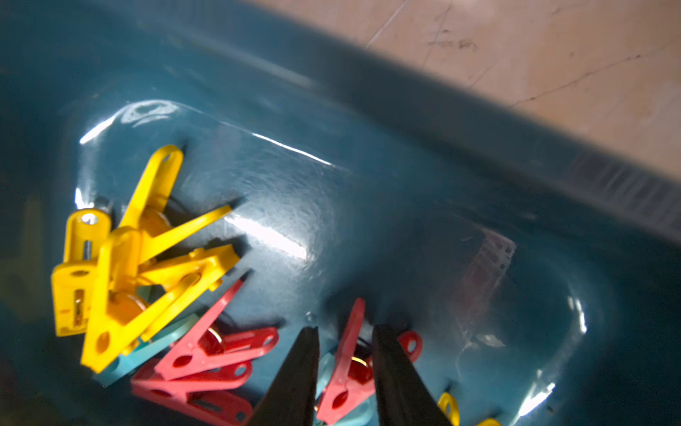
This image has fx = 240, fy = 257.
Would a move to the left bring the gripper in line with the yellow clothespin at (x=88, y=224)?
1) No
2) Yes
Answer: 2
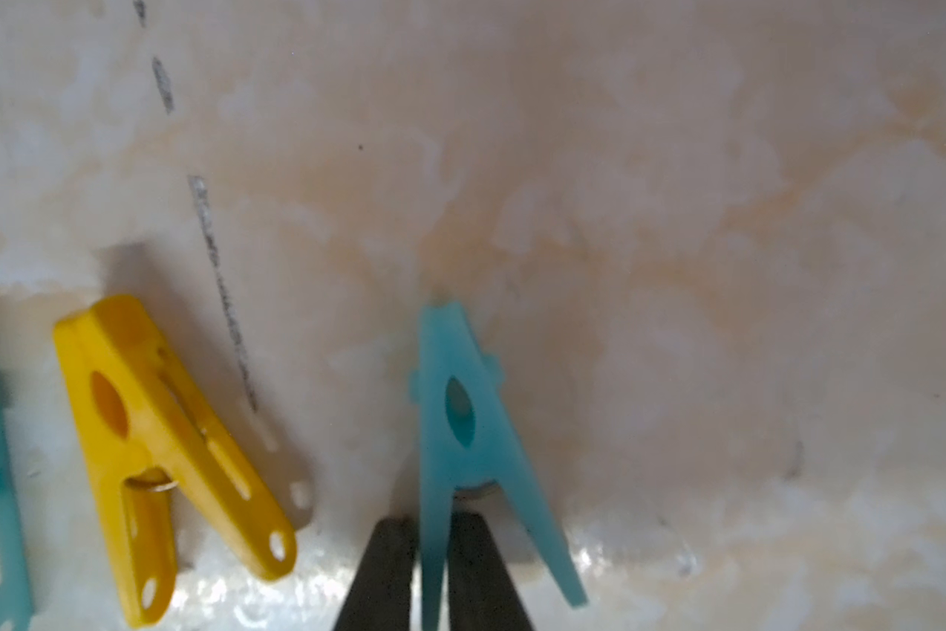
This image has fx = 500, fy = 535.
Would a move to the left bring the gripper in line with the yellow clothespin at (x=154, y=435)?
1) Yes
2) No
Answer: 1
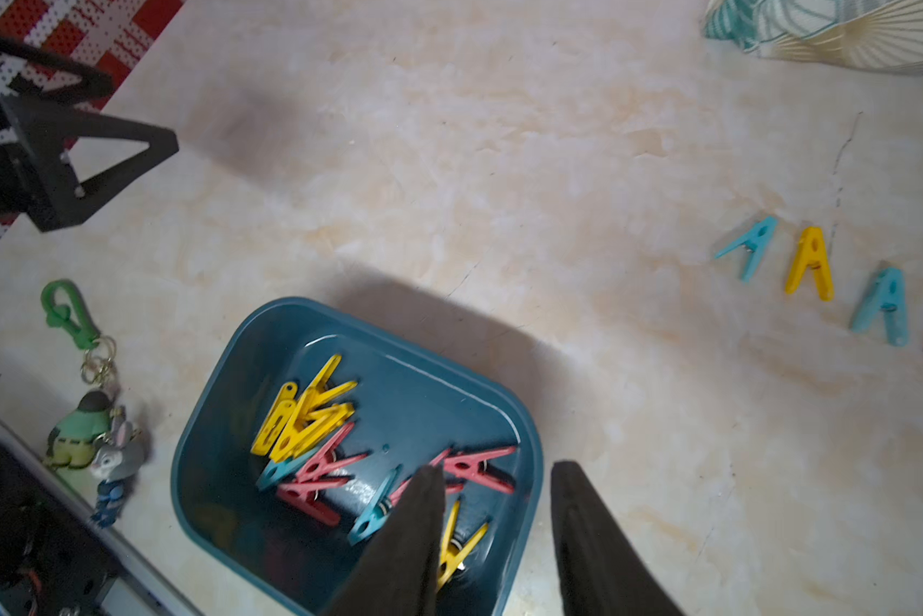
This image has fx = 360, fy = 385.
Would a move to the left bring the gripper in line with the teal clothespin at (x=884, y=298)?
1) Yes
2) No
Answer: 2
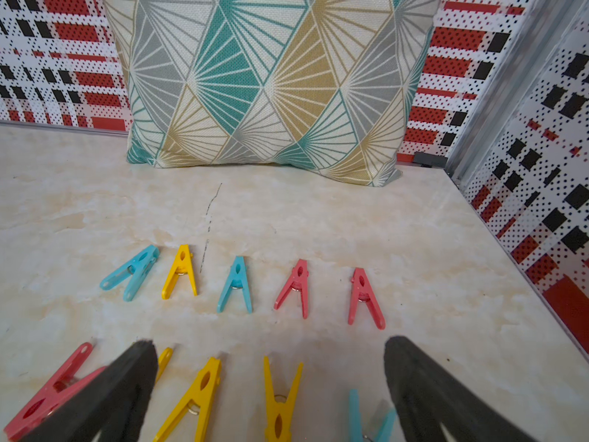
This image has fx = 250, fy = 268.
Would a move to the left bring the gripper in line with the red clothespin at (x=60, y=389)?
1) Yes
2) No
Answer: 1
